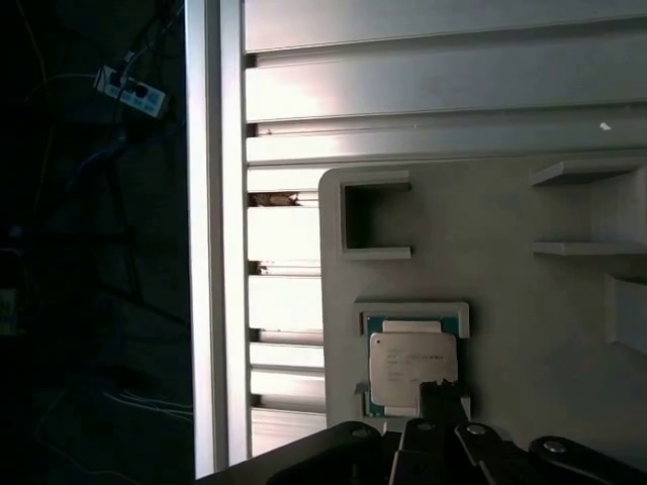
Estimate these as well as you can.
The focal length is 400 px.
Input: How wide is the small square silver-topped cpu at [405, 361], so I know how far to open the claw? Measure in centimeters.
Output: 4.2 centimeters
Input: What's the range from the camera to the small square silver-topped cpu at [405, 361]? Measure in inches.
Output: 7.7 inches
